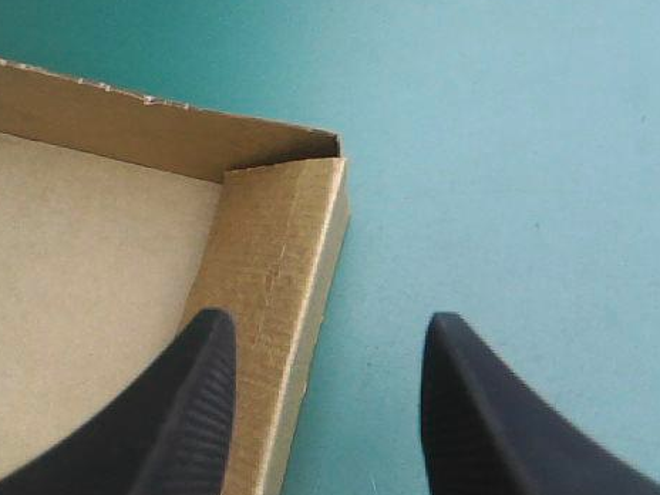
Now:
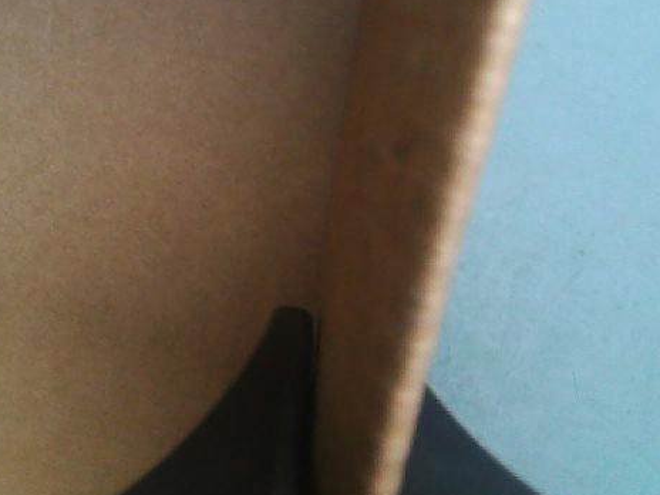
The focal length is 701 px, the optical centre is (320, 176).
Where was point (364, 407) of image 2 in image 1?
on the gripper
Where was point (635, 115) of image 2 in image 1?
[379, 236]
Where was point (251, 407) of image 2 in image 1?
on the gripper
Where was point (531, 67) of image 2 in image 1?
hidden
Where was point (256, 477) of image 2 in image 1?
on the gripper
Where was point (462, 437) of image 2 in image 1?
on the gripper
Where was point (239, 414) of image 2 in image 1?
on the gripper
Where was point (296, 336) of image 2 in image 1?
on the gripper
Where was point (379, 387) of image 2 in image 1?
on the gripper
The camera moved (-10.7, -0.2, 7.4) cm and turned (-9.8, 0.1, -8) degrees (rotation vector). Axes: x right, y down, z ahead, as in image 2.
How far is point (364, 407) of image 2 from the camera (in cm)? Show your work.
Same point in image 1: it moves with the camera, so can't triangulate
Depth ≈ 7.0 cm
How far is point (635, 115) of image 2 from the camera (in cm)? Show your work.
Same point in image 1: (379, 236)
Lens distortion: small
Corrected for the turn = (379, 236) rotated by (9.8, -0.1, 8) degrees = (377, 124)
Parallax in x = 377 - 635 = -258 px
Pixels from centre = 377 - 320 = 57 px
Depth = (focal length × move right - pixels from centre × move ahead) / parallax = (701 × (-10.7) - 57 × 7.4) / (-258) = (-7500.7 - 421.8) / (-258) = -7922.5 / (-258) = 30.7 cm
